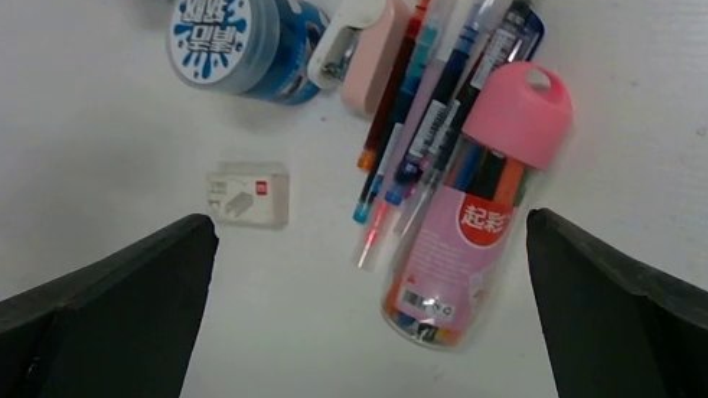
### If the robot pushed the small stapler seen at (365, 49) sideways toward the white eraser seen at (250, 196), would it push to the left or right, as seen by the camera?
left

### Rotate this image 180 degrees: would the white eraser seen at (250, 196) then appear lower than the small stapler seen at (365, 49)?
no

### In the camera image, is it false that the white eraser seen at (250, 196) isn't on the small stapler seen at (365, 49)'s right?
no

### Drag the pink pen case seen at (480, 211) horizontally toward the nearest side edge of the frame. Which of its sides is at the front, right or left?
right

